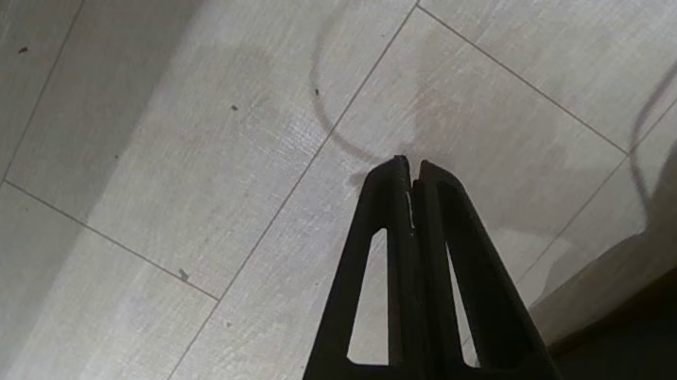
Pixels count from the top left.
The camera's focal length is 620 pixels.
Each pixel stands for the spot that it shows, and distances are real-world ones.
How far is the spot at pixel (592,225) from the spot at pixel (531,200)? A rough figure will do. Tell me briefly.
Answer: About 2 inches apart.
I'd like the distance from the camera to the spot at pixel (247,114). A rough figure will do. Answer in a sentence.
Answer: It's 18 inches away.
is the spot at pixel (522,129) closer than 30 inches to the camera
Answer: yes
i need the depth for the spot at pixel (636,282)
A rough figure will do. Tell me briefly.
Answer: Somewhere near 20 inches.
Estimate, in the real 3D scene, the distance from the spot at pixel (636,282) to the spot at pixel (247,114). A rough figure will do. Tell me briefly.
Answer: approx 13 inches
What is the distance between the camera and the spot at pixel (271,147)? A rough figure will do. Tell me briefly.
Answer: Approximately 19 inches.
